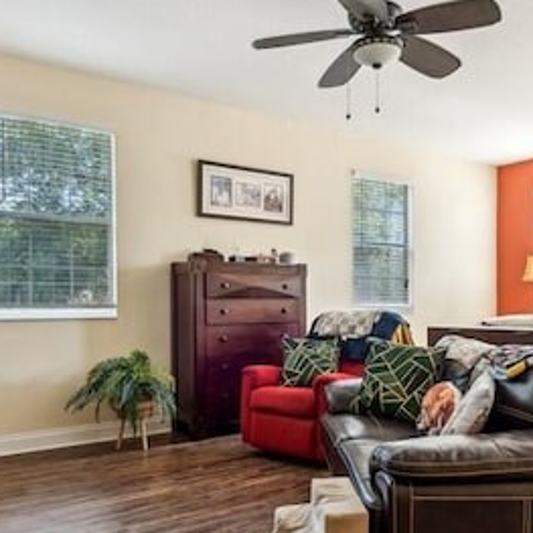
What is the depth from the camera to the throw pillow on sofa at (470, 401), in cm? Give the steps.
Opposite edges: (489, 370), (453, 434)
Actual size across the view: about 26.4 cm
Apparent size = sqrt((489 - 453)^2 + (434 - 370)^2) = 73 px
Focal length: about 620 px
Distance = focal length * actual size / apparent size = 620 * 26.4 / 73 = 224.2 cm
